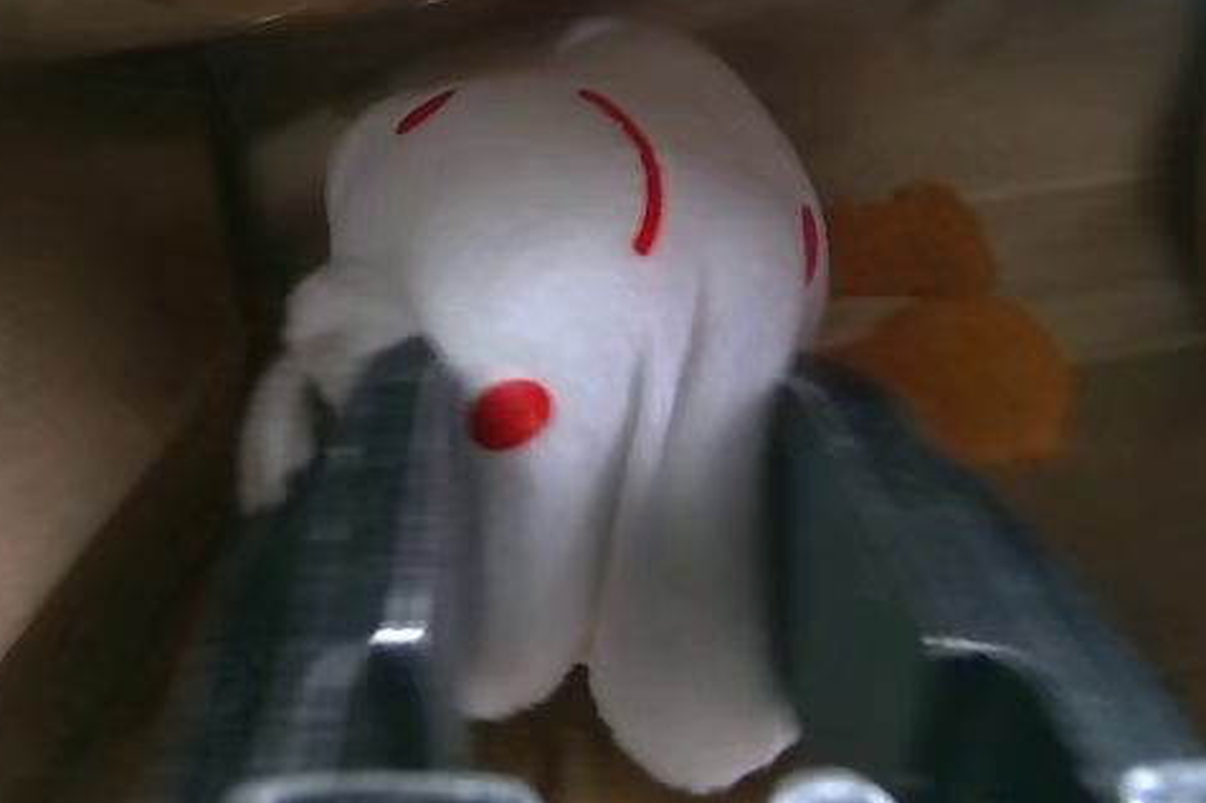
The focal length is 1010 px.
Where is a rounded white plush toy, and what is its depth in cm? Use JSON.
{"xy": [571, 333], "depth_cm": 8.3}
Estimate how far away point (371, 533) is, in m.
0.064
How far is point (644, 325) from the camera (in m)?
0.084
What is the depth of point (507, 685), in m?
0.083
